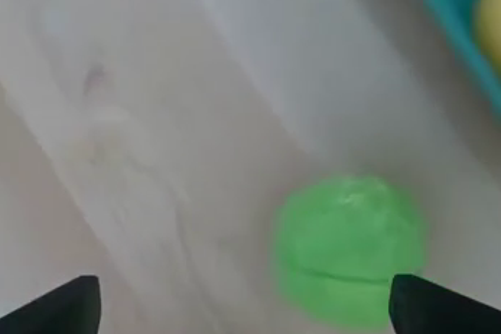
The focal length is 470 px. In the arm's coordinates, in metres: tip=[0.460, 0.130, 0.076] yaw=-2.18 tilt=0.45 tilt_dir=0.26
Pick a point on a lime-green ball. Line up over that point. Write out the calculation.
Lime-green ball: at (348, 249)
Spot straight below the gripper: (284, 272)
Offset right in the picture ≈ 0.020 m
Offset up in the picture ≈ 0.008 m
Picture right, in the arm's axes = (cos(yaw), sin(yaw)) = (cos(-2.18), sin(-2.18)) = (-0.572, -0.820)
Picture up, in the arm's axes = (-sin(yaw), cos(yaw)) = (0.820, -0.572)
Move = offset right * picture right + offset up * picture up = 0.020 * (-0.572, -0.820) + 0.008 * (0.820, -0.572) = (-0.005, -0.021) m
Goal = tip + move = (0.460, 0.130) + (-0.005, -0.021) = (0.455, 0.109) m
Length of the move = sqrt((-0.005)^2 + (-0.021)^2) = 0.022 m
Already lined up (within 0.02 m)? 0.022 >= 0.02, so no
